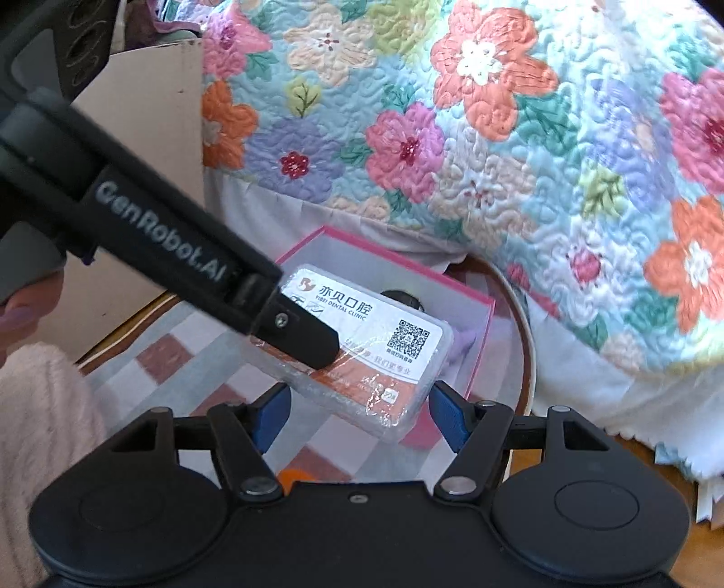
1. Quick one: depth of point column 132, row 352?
40.7 cm.
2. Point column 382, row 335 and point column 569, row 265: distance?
32.7 cm.
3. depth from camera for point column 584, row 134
25.7 cm.
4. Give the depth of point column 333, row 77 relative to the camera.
41.6 cm.
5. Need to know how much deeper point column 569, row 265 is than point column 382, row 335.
20.9 cm.
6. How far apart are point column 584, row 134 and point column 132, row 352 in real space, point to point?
63.1 cm.
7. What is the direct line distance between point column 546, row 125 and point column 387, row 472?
43.5 cm.
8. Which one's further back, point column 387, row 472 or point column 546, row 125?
Point column 387, row 472.
